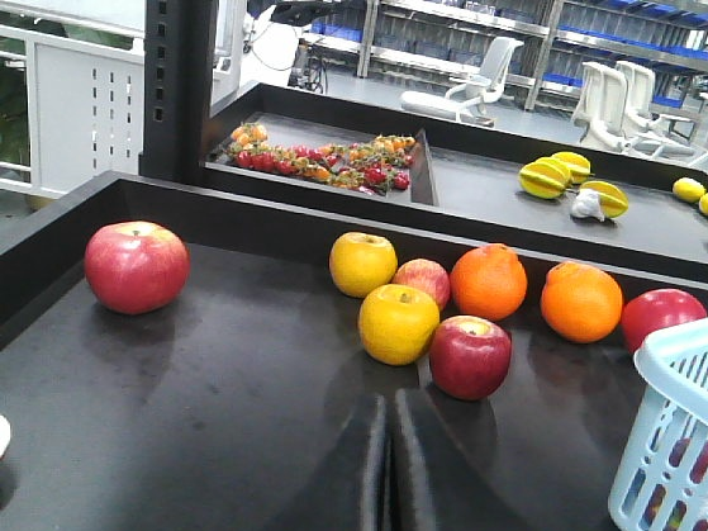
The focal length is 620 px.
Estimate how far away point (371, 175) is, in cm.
115.9
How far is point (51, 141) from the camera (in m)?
1.558
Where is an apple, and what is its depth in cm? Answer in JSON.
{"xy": [136, 260], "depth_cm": 59.3}
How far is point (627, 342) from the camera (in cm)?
75.2
